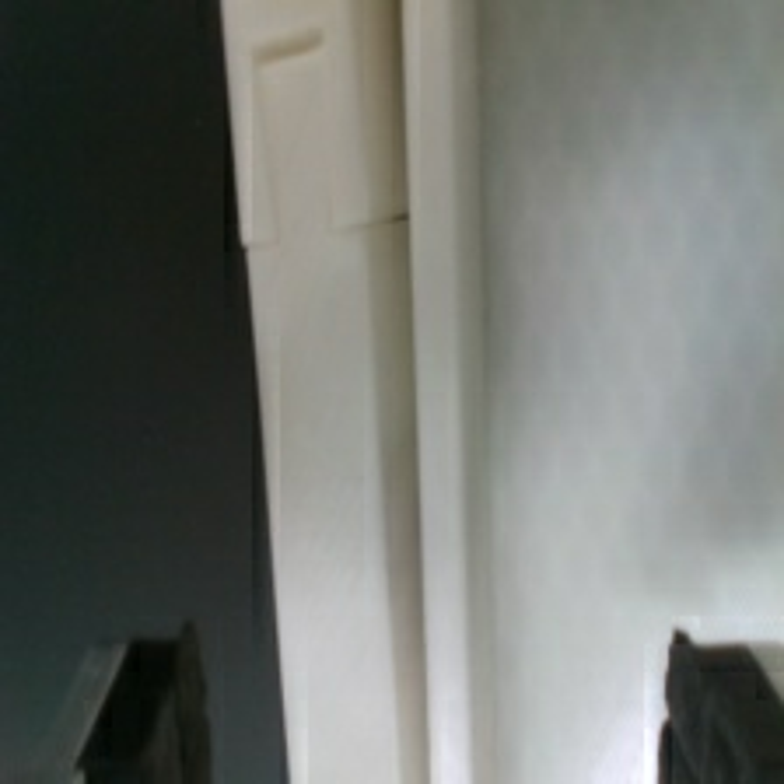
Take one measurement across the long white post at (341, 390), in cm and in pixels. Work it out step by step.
Real size ≈ 2.4 cm
Endpoints: (260, 394), (411, 388)
Size in pixels = √((411 - 260)² + (394 - 388)²) = 151 px
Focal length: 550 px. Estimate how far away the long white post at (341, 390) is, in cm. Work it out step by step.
Distance from the camera = focal length · real size / size in pixels = 550 · 2.4 / 151 = 8.7 cm
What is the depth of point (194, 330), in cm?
12.7
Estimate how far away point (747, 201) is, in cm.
9.0
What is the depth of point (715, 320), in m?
0.09
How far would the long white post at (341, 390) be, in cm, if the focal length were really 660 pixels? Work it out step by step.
Distance from the camera = focal length · real size / size in pixels = 660 · 2.4 / 151 = 10.5 cm
